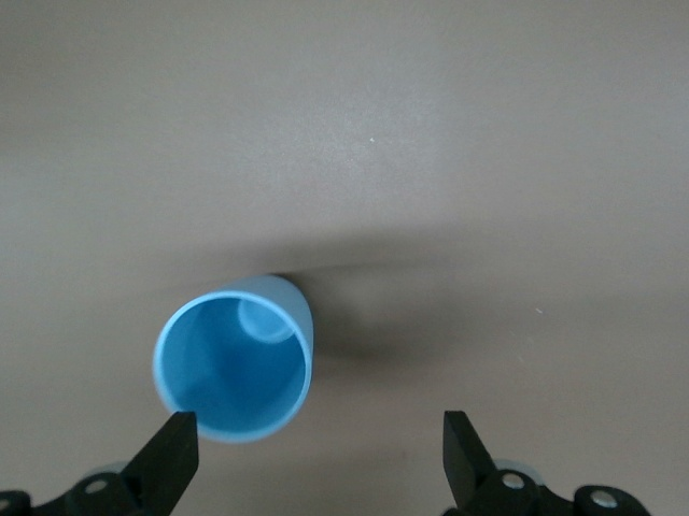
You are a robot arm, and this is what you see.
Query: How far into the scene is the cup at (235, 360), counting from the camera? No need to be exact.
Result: Approx. 297 mm
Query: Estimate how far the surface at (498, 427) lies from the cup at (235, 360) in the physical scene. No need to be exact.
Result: Approx. 219 mm
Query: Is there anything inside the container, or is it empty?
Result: It looks empty.
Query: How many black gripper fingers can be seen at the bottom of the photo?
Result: Two.
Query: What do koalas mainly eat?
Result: Koalas mainly eat eucalyptus leaves.
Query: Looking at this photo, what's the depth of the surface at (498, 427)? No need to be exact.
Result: Approx. 340 mm
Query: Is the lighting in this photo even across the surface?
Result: No, there is a soft bright patch near the top and darker shadows around the middle.
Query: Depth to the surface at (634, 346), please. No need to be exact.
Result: Approx. 328 mm
